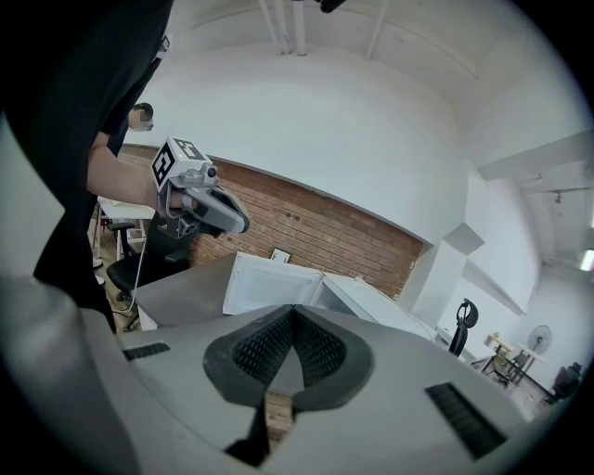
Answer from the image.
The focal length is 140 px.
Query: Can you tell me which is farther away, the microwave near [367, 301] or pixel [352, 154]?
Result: Out of the microwave near [367, 301] and pixel [352, 154], the one further from the camera is pixel [352, 154].
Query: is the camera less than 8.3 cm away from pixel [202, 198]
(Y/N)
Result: N.
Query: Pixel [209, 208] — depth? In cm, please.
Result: Measured from the camera, pixel [209, 208] is 17.3 cm away.
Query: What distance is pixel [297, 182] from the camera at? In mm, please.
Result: The distance between the lens and pixel [297, 182] is 897 mm.
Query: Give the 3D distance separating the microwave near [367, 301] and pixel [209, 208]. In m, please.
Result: The segment joining the microwave near [367, 301] and pixel [209, 208] has a length of 0.510 m.
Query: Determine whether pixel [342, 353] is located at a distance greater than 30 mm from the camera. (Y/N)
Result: Y.
